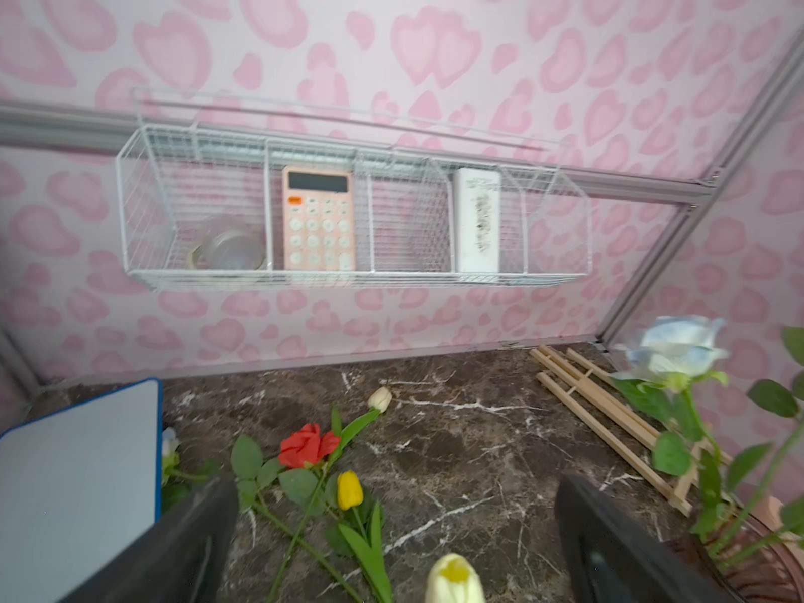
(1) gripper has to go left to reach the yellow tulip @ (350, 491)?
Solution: Yep
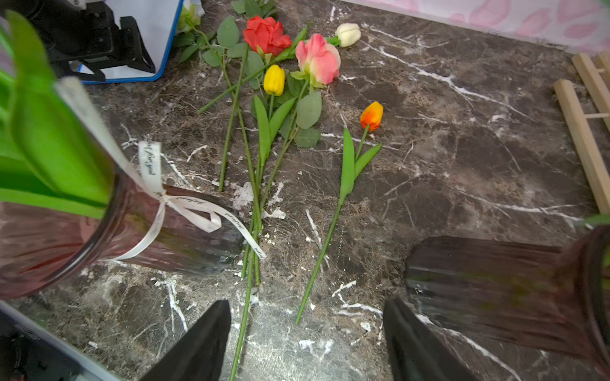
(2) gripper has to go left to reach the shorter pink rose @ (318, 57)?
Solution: Nope
